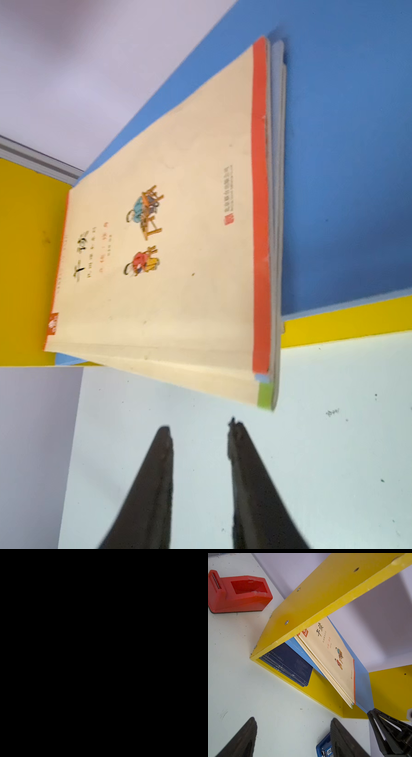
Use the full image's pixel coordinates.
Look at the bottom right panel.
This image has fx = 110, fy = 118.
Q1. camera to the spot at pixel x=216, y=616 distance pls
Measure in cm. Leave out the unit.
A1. 25.0

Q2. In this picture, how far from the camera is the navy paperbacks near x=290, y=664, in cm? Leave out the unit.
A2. 35.2

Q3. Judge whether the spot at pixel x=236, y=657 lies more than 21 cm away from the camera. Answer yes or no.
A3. yes

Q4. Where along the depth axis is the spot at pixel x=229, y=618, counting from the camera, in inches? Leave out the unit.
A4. 10.7

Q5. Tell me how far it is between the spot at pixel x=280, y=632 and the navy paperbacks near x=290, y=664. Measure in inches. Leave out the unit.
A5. 5.6

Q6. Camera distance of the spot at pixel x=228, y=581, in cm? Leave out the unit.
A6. 23.8

